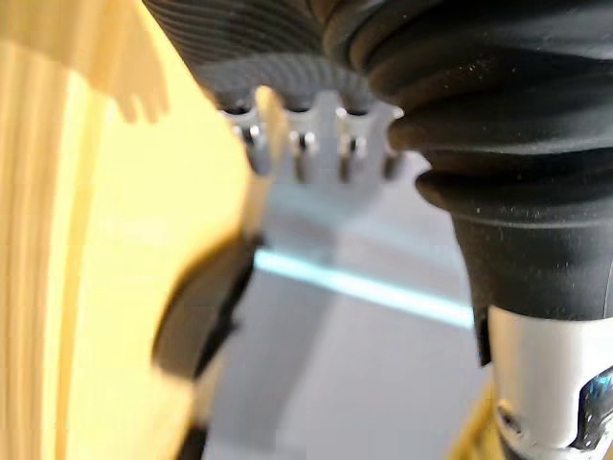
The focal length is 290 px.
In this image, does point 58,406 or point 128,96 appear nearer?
point 128,96

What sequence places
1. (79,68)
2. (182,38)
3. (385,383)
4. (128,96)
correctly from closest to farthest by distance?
(182,38)
(79,68)
(128,96)
(385,383)

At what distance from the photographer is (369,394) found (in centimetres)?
74.2

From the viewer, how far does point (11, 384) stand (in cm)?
16.7

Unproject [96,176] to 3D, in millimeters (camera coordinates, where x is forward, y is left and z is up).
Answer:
(149, 113, 33)

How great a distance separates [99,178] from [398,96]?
0.517ft

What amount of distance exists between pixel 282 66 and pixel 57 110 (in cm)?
11.5

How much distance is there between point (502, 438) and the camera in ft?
0.248

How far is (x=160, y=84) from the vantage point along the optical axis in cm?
17.2

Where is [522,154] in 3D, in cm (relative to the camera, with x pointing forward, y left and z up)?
(4.9, -3.4, 1.4)

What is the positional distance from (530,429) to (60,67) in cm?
20.6

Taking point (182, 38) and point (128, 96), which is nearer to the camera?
point (182, 38)

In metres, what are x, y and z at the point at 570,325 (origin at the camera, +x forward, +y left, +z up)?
(0.055, -0.048, -0.016)

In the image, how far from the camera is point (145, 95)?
16.2cm

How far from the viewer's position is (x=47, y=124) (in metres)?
0.130

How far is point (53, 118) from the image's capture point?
5.11 inches

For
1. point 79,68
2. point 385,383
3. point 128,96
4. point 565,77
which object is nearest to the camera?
point 565,77

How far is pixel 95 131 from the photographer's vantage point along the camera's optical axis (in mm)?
139

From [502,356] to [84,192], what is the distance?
0.604 feet

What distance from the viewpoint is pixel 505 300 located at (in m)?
0.061

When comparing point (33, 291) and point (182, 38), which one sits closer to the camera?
point (182, 38)

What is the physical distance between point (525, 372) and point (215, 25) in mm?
107

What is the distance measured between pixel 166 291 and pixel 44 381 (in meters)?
0.118
